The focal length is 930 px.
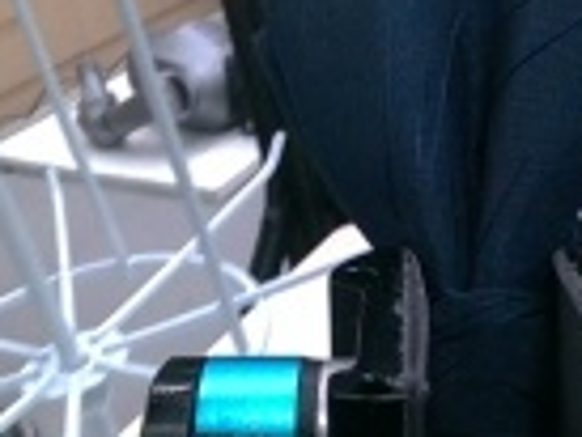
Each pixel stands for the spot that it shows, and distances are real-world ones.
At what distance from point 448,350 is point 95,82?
2793 mm

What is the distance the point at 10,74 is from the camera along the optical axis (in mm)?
2967

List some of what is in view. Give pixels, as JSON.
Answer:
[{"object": "dark blue bow tie", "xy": [490, 95]}]

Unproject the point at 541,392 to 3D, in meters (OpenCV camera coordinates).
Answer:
(0.026, 0.018, 0.093)

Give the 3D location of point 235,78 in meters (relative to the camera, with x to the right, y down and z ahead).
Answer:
(-0.132, -0.355, 2.424)

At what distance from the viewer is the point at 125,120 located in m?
2.59

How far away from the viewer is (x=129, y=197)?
2398mm

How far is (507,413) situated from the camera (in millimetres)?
93

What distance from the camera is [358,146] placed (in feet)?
0.32

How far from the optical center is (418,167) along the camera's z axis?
0.304 feet

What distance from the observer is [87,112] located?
2.67 metres

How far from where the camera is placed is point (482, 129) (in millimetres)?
96
